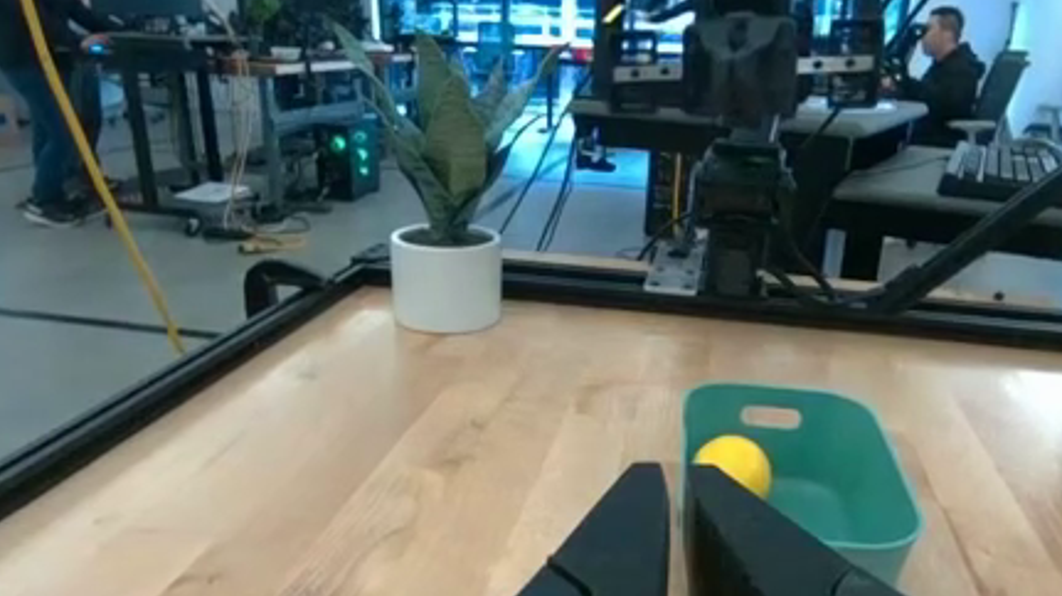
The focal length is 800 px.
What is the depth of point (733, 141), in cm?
71.3
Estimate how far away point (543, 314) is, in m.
0.73
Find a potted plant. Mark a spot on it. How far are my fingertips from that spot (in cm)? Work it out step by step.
Where the fingertips would meet: pixel (681, 506), depth ≈ 11.0 cm
Potted plant: pixel (449, 149), depth ≈ 62.7 cm
Ahead = object depth - fingertip depth = 62.7 - 11.0 = 51.7 cm
Right of the fingertips ≈ -13.5 cm
Down from the fingertips ≈ -19.1 cm
Total distance = √(ahead² + right² + down²) = √(51.7² + (-13.5)² + (-19.1)²) = 56.7 cm
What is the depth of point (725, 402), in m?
0.45
